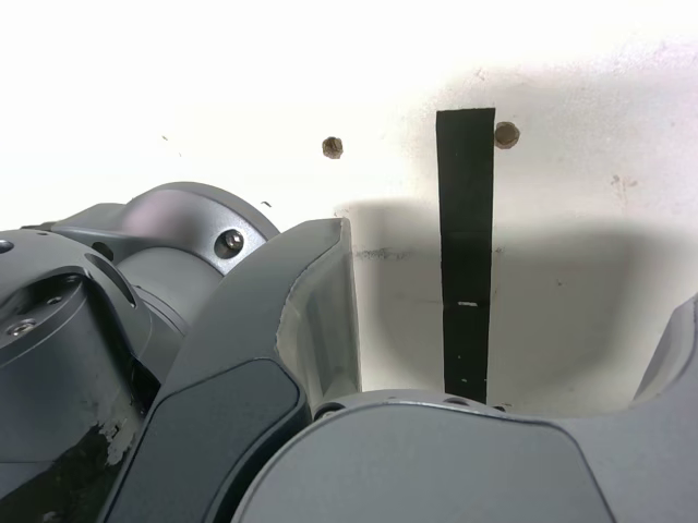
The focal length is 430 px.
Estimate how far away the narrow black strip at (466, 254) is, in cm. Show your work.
Physical span ≈ 2.0 cm
Endpoints: (441, 254), (491, 254)
Span in pixels = 491 - 441 = 50 px
Distance from the camera = focal length · physical span / span in pixels = 430 · 2.0 / 50 = 17.2 cm
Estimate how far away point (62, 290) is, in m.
0.119
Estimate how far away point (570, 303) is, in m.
0.171
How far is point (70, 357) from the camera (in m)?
0.115
